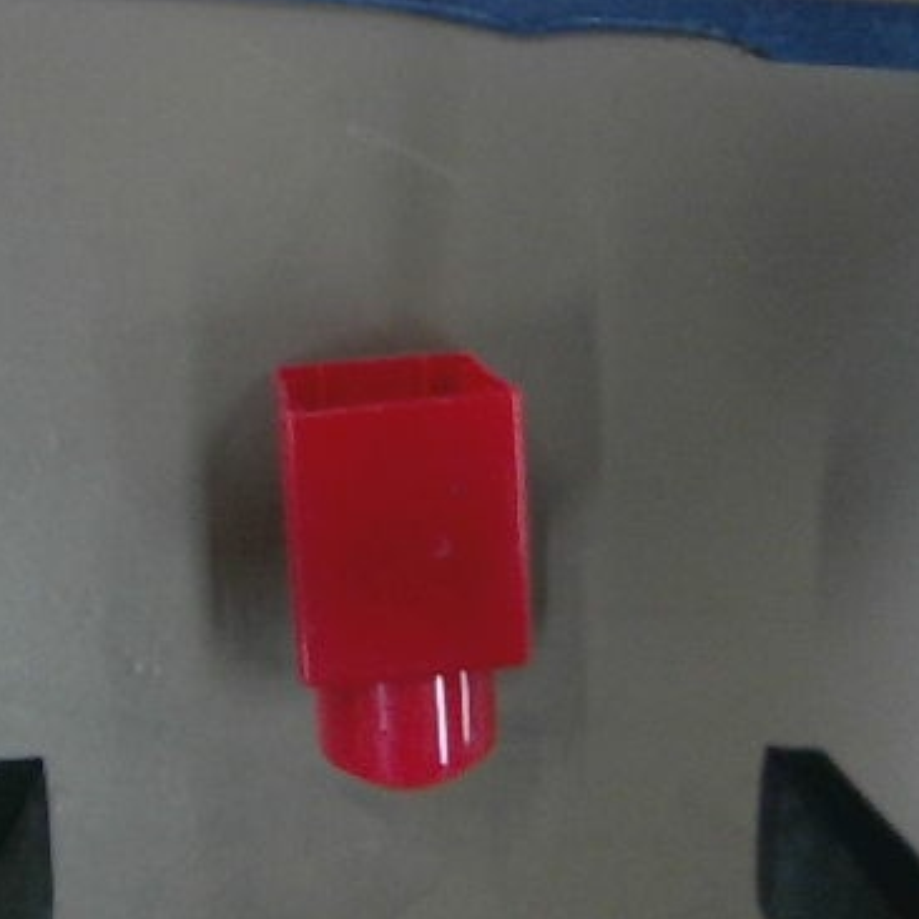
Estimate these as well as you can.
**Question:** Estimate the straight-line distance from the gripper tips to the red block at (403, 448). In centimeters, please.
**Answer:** The fingertips are 4.8cm from the red block at (403, 448).

